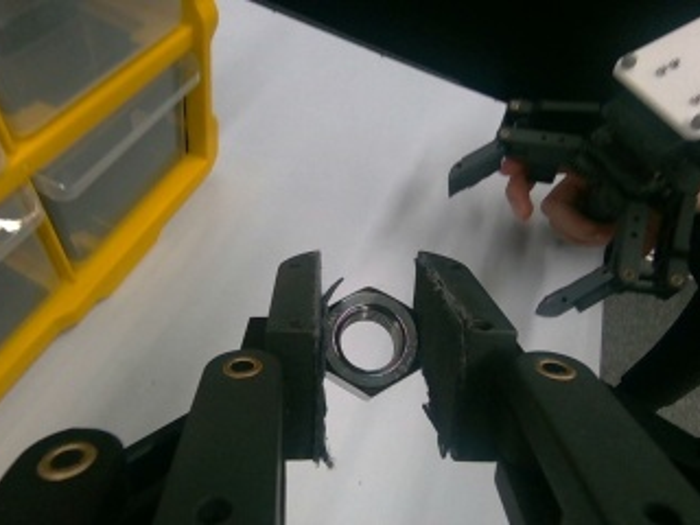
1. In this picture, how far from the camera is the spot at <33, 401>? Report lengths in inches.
9.5 inches
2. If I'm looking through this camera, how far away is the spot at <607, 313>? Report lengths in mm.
1240 millimetres
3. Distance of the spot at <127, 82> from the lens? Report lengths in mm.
221 millimetres
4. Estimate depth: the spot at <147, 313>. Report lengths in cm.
28.1 centimetres
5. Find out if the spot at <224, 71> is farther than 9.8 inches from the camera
Yes
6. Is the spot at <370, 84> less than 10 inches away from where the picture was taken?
No
